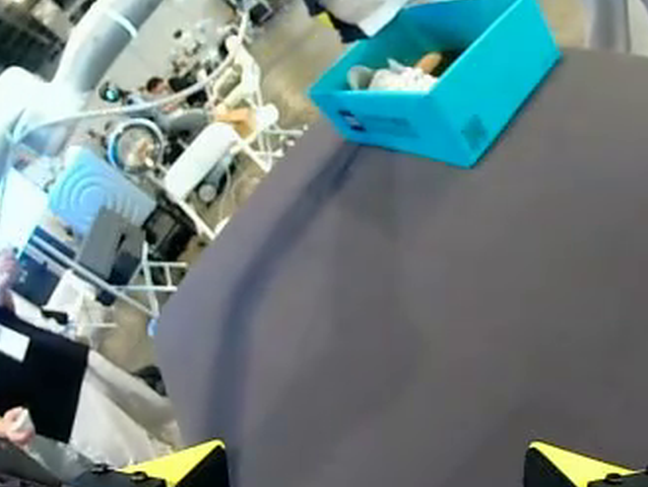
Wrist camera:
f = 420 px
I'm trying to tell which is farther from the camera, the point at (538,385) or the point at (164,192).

That's the point at (164,192).

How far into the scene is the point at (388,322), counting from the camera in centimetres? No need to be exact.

Somewhere near 51 centimetres.

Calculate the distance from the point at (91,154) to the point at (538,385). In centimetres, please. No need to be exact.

It's about 344 centimetres.

